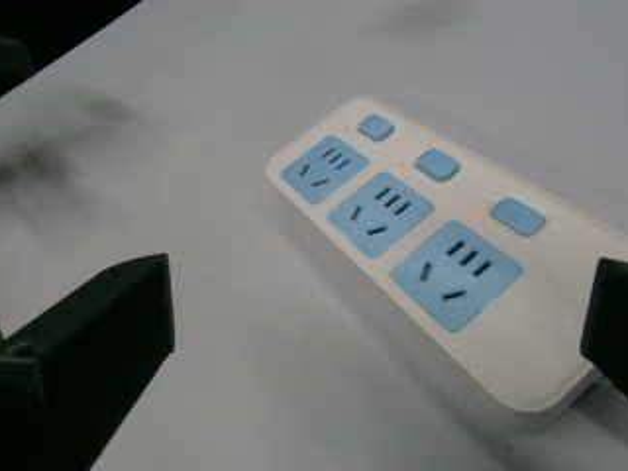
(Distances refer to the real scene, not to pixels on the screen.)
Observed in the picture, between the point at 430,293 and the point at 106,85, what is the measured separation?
415 millimetres

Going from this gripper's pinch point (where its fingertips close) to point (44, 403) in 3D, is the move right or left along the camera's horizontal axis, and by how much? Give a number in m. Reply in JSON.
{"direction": "left", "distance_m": 0.049}

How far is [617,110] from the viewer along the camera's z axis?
0.197 m

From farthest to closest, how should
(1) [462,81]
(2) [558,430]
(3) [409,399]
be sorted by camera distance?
(1) [462,81]
(3) [409,399]
(2) [558,430]

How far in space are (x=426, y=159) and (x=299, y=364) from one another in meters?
0.103

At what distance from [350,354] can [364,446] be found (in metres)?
0.036

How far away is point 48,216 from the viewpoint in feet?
1.062

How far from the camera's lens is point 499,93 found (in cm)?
23.2

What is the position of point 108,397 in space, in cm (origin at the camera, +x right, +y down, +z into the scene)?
(-3.4, 2.7, 7.1)

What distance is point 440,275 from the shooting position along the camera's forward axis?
0.149m

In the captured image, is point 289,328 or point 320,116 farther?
point 320,116

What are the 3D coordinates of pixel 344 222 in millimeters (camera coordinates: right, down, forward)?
(13, -5, 179)

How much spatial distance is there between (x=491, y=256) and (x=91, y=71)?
0.480 metres

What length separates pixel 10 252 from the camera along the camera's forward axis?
31.3cm

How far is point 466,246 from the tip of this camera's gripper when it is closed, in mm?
57

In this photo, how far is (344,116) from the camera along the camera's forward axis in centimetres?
22.1

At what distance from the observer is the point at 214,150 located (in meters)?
0.298

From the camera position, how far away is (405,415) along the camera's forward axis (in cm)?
15.4

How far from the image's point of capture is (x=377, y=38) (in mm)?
307

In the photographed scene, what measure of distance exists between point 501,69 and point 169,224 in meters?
0.219

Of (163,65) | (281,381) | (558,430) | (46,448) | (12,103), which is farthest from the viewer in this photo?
(12,103)

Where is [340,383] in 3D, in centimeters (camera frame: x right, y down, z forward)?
(1.1, 5.9, 17.0)

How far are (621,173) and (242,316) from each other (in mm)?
182

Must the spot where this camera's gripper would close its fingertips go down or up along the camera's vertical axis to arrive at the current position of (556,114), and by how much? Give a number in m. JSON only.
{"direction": "up", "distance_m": 0.068}

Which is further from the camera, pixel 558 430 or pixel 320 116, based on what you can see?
pixel 320 116

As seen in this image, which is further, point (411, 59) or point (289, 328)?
point (411, 59)

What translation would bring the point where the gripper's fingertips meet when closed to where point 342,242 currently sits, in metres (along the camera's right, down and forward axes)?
(-0.002, -0.004, 0.062)
